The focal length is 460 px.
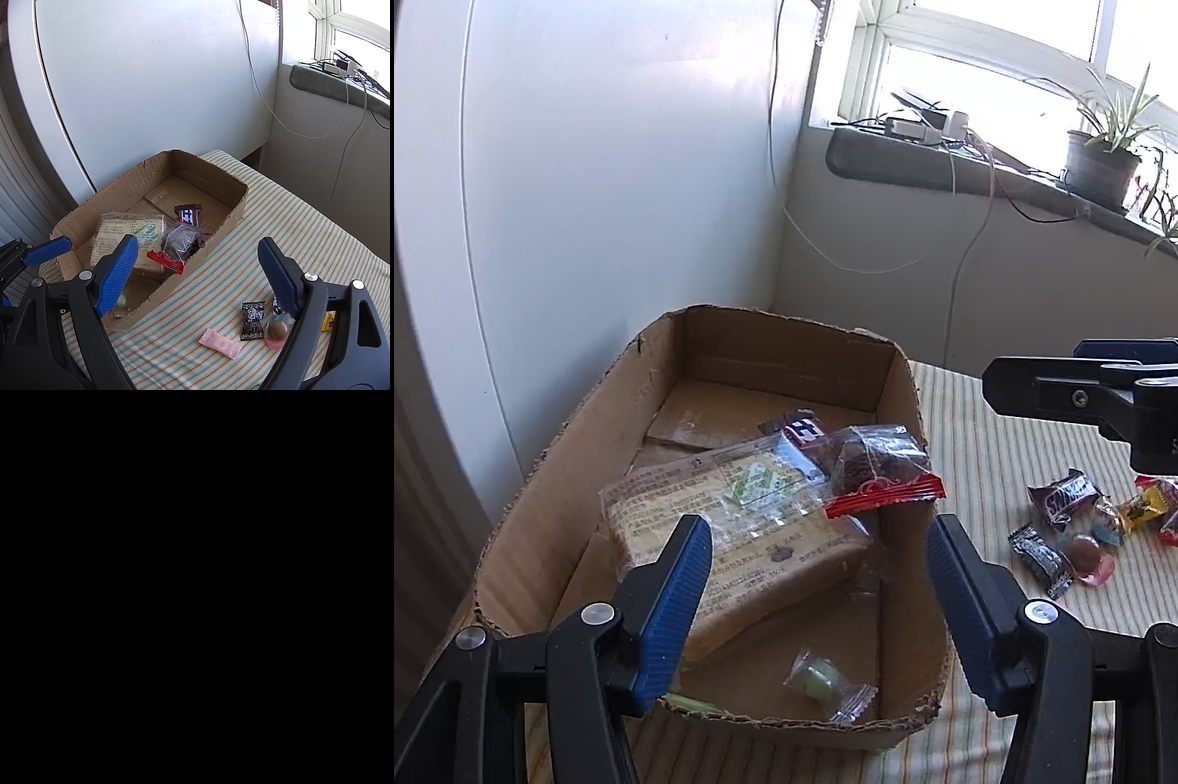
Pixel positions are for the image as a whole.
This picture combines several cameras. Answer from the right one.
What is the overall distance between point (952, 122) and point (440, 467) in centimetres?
78.5

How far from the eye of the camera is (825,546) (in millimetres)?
193

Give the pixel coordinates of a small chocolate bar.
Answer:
(802, 429)

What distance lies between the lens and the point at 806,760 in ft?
0.463

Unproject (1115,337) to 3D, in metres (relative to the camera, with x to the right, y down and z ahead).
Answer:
(0.574, -0.101, 0.649)

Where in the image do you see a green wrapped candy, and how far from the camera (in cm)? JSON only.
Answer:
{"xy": [822, 678], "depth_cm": 16.8}

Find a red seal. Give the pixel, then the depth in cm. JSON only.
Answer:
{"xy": [877, 466], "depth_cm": 20.3}

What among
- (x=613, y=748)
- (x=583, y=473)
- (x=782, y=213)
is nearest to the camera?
(x=613, y=748)

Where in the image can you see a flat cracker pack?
(717, 515)

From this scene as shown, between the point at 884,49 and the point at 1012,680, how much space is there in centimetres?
151.7

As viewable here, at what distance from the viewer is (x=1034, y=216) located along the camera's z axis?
0.602 metres

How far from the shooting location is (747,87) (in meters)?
0.394

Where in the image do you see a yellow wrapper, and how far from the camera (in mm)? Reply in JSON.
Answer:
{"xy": [1154, 508], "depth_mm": 262}

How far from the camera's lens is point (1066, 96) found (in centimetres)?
100.7

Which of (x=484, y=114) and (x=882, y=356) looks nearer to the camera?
(x=484, y=114)

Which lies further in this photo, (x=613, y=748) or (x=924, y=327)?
(x=924, y=327)

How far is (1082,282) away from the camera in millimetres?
625

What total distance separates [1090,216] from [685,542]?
76.0 cm

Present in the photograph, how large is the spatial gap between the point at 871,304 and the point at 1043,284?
294 mm

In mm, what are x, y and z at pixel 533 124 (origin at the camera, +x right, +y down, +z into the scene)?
(-120, -124, 163)

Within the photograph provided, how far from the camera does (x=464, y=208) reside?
0.466ft

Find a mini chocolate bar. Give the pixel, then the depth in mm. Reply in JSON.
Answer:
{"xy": [1075, 500], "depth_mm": 264}

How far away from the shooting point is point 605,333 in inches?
11.51
